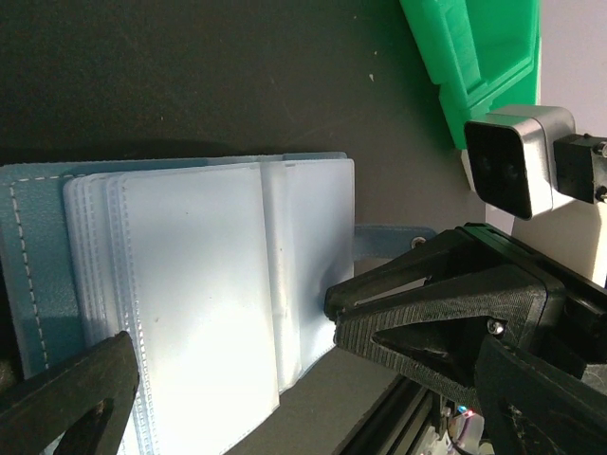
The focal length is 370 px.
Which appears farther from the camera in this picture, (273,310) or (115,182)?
(273,310)

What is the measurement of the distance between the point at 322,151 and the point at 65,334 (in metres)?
0.138

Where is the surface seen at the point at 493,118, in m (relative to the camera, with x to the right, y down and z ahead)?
(0.080, -0.047, 0.157)

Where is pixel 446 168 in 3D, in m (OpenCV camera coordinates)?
(0.153, -0.067, 0.401)

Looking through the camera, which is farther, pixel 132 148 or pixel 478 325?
pixel 478 325

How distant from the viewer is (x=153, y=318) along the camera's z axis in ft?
0.324

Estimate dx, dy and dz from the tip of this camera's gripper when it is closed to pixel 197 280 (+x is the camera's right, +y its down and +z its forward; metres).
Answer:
(-0.032, -0.018, 0.015)

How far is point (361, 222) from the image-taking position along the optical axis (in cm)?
23.2

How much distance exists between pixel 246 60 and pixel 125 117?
2.27 inches

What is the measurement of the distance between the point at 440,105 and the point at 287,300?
0.992 feet

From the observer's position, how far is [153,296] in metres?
0.099

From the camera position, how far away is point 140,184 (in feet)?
0.307

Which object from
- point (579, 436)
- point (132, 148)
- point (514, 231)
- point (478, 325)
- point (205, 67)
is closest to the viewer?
point (579, 436)

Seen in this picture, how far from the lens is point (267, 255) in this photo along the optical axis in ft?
0.457

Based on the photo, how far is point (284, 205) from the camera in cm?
14.6

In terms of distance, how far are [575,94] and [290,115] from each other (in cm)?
67.9

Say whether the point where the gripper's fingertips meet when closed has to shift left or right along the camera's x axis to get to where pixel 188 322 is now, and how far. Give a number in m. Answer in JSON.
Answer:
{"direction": "left", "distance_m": 0.035}

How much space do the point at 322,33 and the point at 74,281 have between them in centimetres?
16.0

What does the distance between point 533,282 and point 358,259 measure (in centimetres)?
9.1

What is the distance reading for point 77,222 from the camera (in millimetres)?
86

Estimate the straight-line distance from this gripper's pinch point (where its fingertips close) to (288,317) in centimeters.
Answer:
5.7

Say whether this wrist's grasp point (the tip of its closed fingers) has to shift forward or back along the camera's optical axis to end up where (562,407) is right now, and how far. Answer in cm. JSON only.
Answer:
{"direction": "back", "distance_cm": 3.2}

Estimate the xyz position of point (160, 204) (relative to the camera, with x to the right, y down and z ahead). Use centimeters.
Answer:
(-3.8, -0.7, 9.9)

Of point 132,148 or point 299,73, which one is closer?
point 132,148

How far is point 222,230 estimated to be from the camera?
0.118 meters

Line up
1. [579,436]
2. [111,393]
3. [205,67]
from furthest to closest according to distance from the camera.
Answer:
1. [205,67]
2. [111,393]
3. [579,436]

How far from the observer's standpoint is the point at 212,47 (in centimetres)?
12.8
